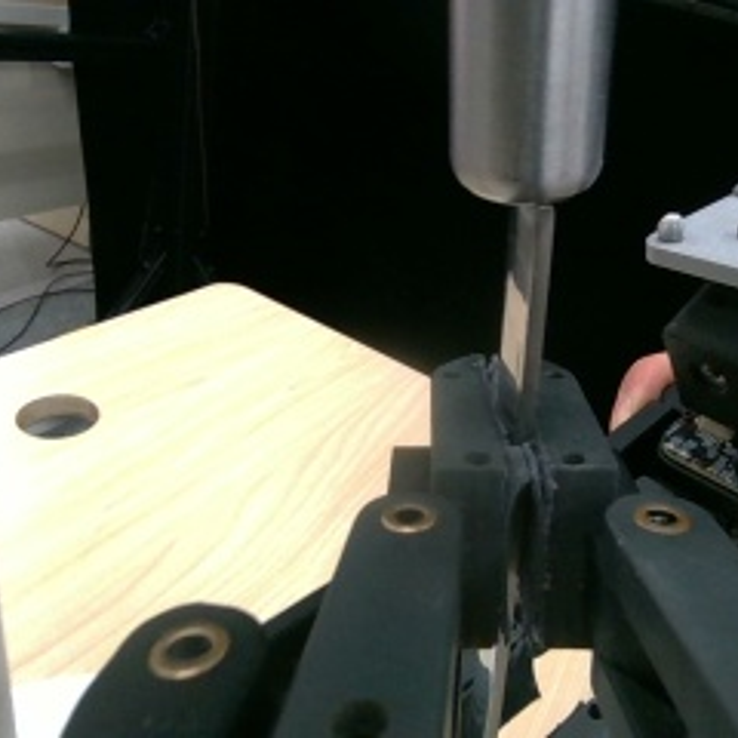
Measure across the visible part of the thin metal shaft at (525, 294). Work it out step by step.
True span ≈ 2.8 cm
Opposite edges: (515, 422), (533, 208)
Apparent span = √((533 - 515)² + (422 - 208)²) = 215 px
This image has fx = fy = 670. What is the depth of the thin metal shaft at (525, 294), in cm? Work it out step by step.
Distance from the camera = focal length · true span / apparent span = 670 · 2.8 / 215 = 8.7 cm
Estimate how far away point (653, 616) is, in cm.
6.1
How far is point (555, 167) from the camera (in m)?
0.075
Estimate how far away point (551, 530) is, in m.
0.081
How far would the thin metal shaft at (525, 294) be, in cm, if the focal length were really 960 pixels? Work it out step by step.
Distance from the camera = focal length · true span / apparent span = 960 · 2.8 / 215 = 12.5 cm
